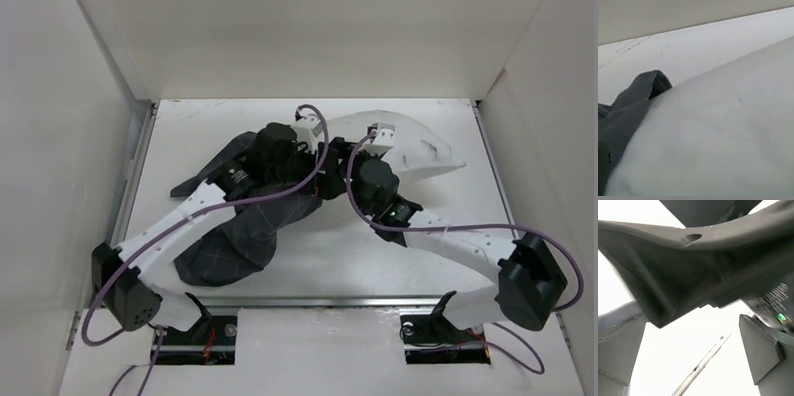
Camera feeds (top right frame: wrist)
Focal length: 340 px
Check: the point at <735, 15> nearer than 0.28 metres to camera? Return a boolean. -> False
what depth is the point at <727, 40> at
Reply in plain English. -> Estimated at 0.59 metres.
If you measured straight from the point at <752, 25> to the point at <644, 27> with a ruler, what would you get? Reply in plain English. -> Approximately 0.23 metres.
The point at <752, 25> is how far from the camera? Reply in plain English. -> I'd estimate 0.59 metres.
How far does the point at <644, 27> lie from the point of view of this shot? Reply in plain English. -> It's roughly 0.70 metres from the lens.
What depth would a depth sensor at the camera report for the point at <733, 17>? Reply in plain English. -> The depth is 0.62 metres.
